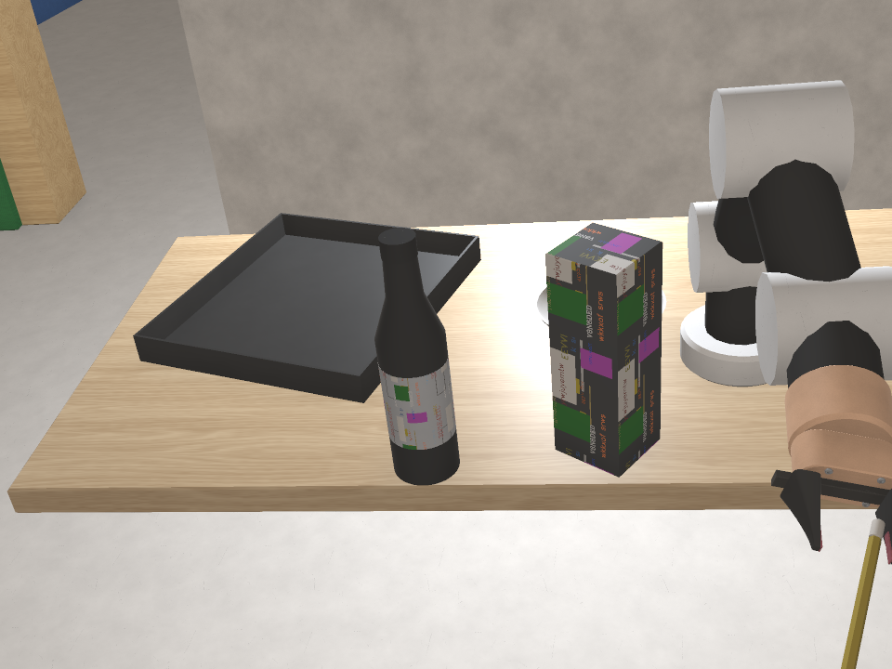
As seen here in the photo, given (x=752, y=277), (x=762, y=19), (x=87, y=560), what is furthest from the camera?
(x=87, y=560)

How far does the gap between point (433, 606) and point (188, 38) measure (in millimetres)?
920

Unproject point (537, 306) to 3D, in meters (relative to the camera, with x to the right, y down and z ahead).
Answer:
(0.097, -0.030, 1.145)

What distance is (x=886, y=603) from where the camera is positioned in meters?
1.608

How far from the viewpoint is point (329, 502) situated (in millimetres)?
976

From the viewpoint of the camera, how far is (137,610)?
1.740 metres

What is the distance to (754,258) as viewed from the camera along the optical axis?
96.6 cm

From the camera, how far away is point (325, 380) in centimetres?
107.7

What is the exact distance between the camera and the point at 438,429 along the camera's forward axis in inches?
36.57

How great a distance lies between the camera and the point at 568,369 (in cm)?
91.9

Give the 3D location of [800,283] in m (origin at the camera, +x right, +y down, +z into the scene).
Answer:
(0.258, -0.037, 0.789)

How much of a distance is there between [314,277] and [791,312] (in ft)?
2.170

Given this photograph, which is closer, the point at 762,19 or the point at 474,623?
the point at 762,19

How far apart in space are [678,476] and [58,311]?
2.040m

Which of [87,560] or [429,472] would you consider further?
[87,560]

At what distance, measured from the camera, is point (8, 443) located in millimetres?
2169

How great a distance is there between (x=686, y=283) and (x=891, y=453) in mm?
513
